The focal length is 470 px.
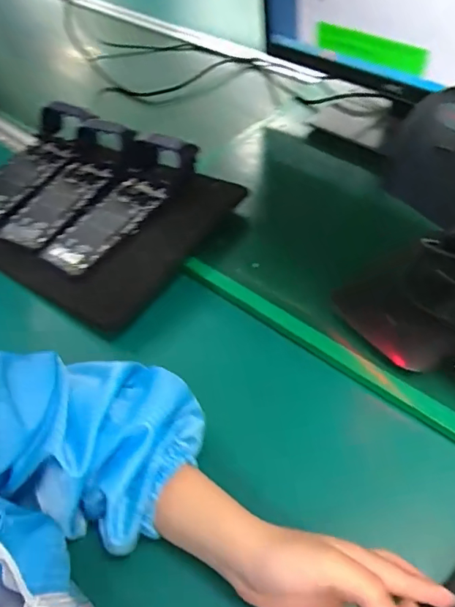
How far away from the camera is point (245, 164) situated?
0.689 m

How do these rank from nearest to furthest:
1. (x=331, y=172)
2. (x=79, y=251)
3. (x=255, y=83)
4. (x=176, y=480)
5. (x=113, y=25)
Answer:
(x=176, y=480) → (x=79, y=251) → (x=331, y=172) → (x=255, y=83) → (x=113, y=25)

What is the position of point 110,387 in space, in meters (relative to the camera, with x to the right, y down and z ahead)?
(-0.090, 0.065, 0.363)

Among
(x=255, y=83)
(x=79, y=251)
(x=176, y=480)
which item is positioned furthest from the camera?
(x=255, y=83)

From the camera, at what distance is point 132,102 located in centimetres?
80.8

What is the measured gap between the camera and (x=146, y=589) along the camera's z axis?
1.160 feet

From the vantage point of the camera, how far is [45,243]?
548mm

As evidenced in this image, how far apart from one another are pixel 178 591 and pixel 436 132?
0.368 metres

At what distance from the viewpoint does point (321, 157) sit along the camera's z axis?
649 millimetres

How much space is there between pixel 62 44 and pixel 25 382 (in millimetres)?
902

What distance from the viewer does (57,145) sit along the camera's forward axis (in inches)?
26.35

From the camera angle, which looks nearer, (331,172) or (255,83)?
(331,172)

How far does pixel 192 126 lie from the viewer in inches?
30.93

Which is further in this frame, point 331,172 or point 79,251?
point 331,172

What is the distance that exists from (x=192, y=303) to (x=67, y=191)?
0.808ft

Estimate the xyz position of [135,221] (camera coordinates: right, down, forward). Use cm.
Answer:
(-10.6, -9.5, 54.6)

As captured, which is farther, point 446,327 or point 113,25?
point 113,25

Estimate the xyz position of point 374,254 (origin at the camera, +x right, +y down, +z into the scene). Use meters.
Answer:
(0.157, -0.052, 0.507)

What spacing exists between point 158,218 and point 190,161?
0.092 m

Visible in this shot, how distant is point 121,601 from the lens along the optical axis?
13.80 inches

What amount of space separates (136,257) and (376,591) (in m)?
0.384

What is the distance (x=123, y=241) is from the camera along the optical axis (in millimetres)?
533

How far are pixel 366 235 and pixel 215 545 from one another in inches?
14.13
